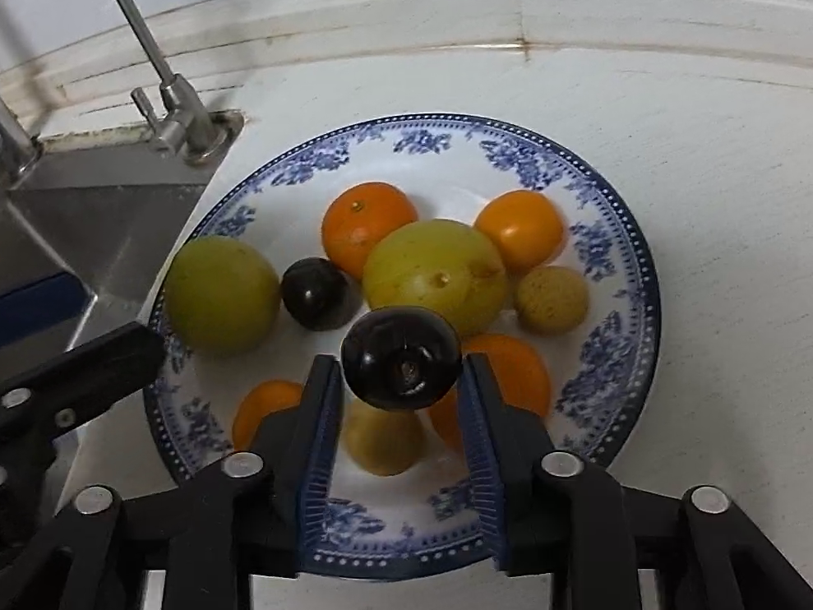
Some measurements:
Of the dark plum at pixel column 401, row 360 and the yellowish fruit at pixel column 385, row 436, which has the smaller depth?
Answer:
dark plum
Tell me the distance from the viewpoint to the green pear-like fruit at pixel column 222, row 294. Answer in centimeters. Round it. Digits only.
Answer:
18
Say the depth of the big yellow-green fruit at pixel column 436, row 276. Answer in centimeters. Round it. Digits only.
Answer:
16
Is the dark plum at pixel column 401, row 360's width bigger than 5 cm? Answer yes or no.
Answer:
No
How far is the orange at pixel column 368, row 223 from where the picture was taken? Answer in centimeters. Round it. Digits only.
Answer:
20
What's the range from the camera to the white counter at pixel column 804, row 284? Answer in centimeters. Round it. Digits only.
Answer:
17
